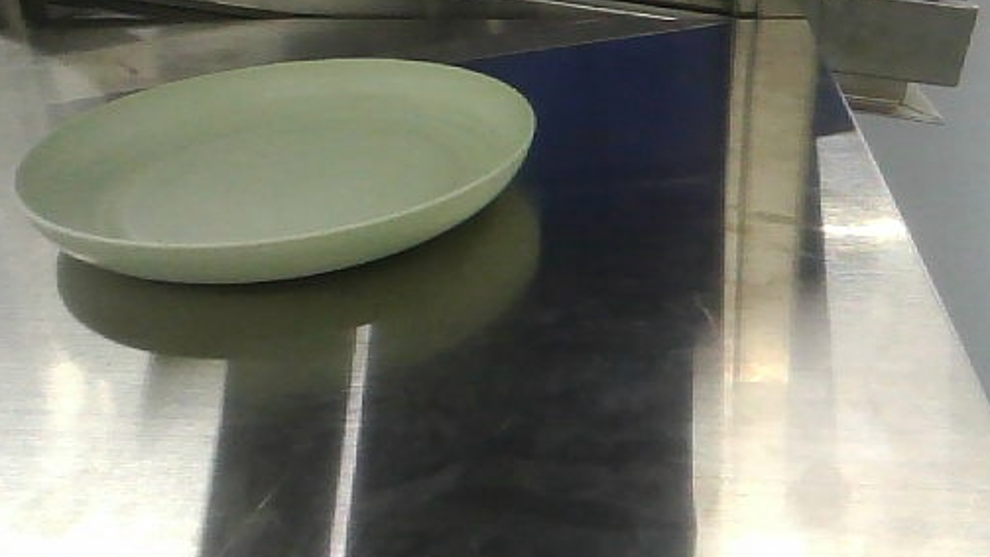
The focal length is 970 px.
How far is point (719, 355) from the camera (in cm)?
33.1
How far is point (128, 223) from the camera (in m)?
0.422
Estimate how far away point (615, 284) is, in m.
0.378
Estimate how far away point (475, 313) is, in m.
0.405
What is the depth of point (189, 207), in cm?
43.0
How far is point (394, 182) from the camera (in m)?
0.455
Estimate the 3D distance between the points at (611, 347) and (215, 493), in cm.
13.2
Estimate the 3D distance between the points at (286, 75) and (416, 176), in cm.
12.9
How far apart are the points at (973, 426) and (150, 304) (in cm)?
30.5
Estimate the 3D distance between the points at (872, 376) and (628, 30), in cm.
51.9
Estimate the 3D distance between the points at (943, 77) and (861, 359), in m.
0.527
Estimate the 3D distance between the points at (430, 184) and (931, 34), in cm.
49.5
